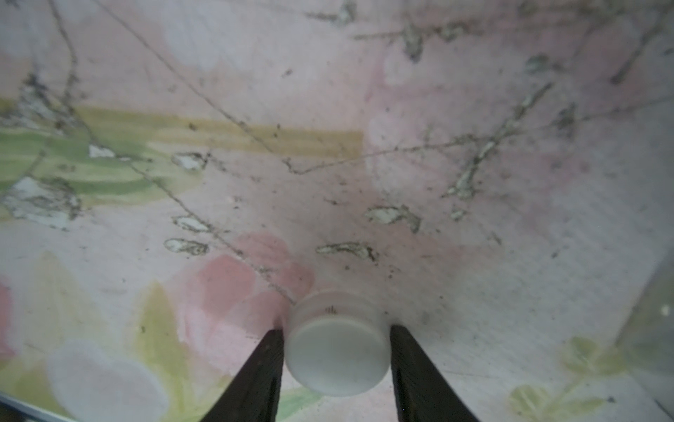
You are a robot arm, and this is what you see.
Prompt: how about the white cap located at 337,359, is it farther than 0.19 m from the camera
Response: nope

